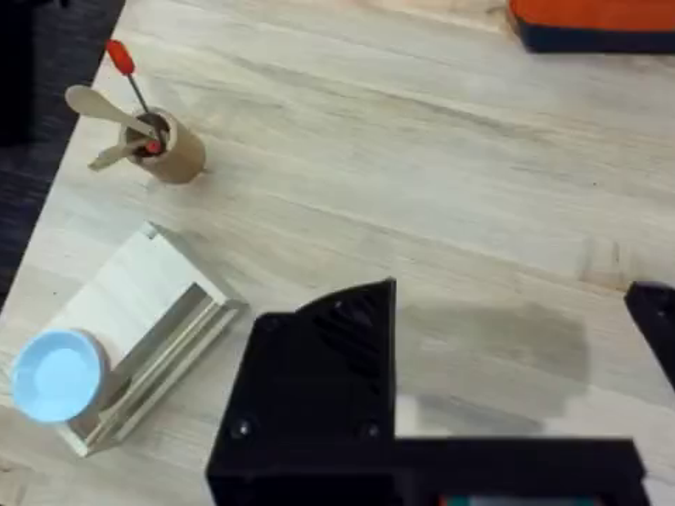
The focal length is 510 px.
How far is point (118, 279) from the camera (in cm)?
46.4
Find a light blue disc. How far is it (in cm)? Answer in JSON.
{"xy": [58, 378], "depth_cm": 43.5}
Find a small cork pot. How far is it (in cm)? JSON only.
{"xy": [165, 145], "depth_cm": 48.2}
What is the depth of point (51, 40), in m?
1.541
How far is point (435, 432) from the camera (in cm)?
47.2
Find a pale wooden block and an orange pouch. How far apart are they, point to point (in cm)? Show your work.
Pale wooden block: at (142, 338), depth ≈ 45.5 cm
Orange pouch: at (637, 21), depth ≈ 48.2 cm
Gap across the image ≈ 53.9 cm
Depth gap = 48.2 − 45.5 = 2.7 cm
Total distance = √(gap across the image² + depth gap²) = √(53.9² + 2.7²) = 54.0 cm
